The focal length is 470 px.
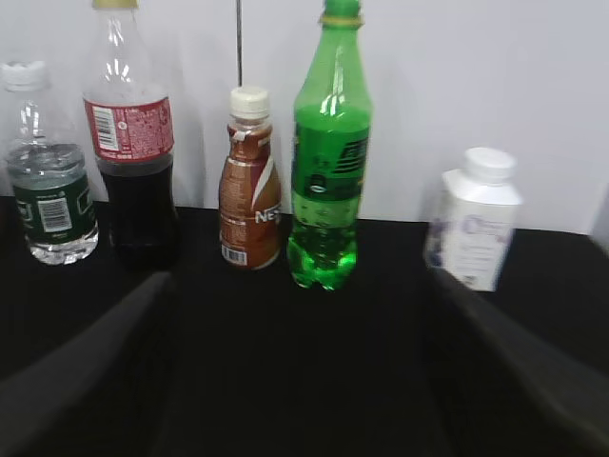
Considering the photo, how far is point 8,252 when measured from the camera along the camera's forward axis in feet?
1.744

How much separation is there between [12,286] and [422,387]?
412mm

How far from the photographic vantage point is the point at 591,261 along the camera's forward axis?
1.757 ft

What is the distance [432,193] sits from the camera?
58.9cm

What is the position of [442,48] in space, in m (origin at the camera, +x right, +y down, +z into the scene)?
(0.145, -0.174, 0.501)

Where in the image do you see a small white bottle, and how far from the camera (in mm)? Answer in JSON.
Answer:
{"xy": [471, 229], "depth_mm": 457}

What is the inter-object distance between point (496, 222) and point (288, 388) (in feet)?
0.805

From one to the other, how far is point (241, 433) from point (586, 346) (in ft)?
1.020

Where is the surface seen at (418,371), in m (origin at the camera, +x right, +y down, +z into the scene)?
(0.094, 0.135, 0.395)

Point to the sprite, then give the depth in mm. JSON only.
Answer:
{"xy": [328, 162], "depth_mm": 390}

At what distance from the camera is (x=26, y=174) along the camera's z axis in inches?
17.54

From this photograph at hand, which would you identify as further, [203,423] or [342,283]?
[342,283]

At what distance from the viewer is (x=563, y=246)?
1.846 ft

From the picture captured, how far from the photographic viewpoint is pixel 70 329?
16.94 inches

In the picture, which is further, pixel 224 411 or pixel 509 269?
pixel 509 269

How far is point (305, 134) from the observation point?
386 mm

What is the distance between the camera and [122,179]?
0.436m

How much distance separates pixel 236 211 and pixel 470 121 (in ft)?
0.953
